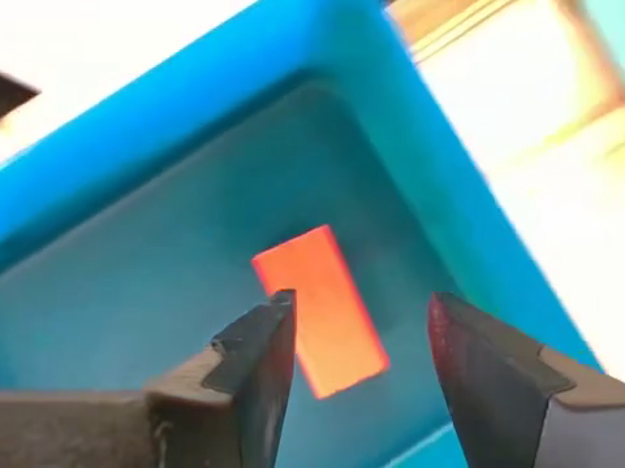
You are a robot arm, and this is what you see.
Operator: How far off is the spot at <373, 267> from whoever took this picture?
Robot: The spot at <373, 267> has a depth from the camera of 189 mm.
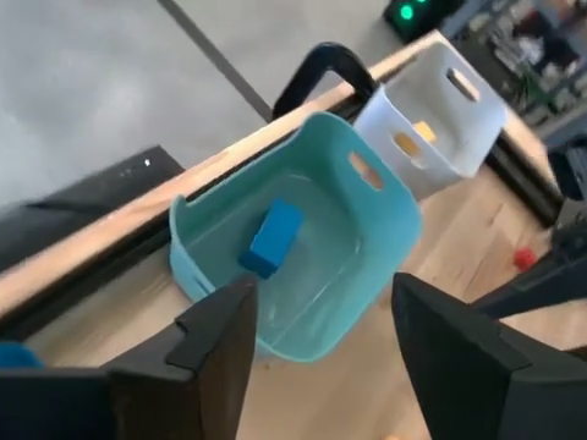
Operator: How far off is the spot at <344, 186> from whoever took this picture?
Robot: The spot at <344, 186> has a depth from the camera of 397 mm.
